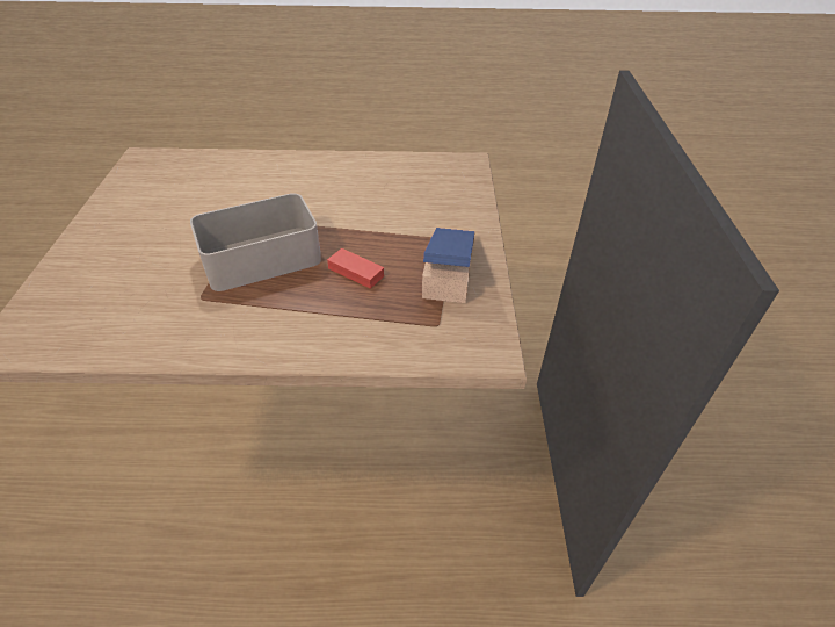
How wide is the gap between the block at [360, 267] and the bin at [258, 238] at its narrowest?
roughly 2.2 cm

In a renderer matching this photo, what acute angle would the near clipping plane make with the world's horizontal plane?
roughly 45°

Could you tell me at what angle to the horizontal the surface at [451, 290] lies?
roughly 90°

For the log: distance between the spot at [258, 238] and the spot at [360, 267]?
roughly 21.7 cm

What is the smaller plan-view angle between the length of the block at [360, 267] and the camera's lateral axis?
roughly 34°

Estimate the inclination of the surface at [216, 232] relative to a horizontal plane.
roughly 90°

